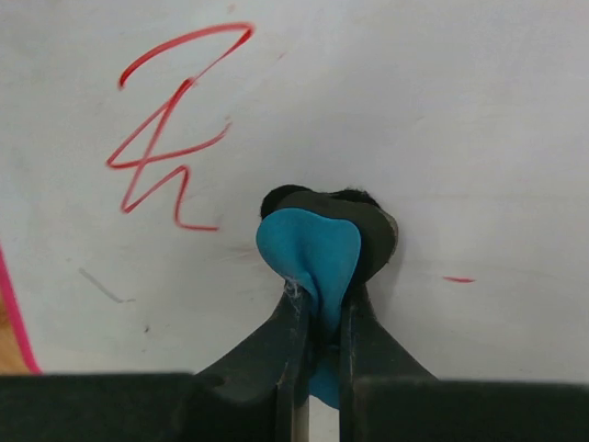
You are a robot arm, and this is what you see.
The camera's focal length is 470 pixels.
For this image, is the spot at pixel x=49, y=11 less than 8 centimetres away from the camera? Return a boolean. false
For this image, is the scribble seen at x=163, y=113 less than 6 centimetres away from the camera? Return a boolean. false
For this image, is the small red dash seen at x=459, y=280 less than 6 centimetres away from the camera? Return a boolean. false
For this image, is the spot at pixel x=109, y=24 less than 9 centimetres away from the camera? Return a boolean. false
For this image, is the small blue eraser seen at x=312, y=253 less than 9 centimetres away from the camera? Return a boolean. false
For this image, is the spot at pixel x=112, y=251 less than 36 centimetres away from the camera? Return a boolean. true
